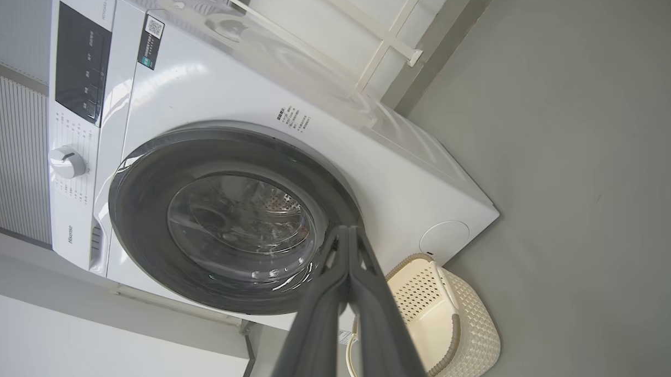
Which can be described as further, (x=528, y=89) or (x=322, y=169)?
(x=528, y=89)

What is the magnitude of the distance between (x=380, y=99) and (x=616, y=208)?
94.0 cm

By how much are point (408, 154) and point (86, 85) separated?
0.508m

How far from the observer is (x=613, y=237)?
35.5cm

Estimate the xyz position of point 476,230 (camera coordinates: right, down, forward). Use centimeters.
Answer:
(28.2, 8.4, 53.2)

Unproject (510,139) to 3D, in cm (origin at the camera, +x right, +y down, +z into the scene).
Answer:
(39.9, -11.2, 60.2)

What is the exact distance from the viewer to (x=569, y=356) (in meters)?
0.342

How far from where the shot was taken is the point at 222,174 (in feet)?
1.446

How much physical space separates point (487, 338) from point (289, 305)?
389 millimetres

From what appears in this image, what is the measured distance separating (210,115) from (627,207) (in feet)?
2.004

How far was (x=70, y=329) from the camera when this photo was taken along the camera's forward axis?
1377 millimetres

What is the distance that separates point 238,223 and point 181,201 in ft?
0.357

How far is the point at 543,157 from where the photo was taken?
506 mm

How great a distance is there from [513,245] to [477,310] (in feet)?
0.483

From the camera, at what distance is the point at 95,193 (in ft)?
1.572

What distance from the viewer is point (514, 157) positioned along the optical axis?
1.868ft

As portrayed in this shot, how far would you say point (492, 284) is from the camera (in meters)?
0.488

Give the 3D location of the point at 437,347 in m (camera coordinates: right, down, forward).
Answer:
(0.212, 0.331, 0.549)

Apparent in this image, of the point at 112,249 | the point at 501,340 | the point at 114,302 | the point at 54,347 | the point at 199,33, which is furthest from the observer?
the point at 114,302

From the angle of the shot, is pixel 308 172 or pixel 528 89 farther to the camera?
pixel 528 89

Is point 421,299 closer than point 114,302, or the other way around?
point 421,299

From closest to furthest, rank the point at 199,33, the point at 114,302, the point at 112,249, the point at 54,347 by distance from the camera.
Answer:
the point at 199,33, the point at 112,249, the point at 54,347, the point at 114,302

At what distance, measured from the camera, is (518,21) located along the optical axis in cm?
75.0
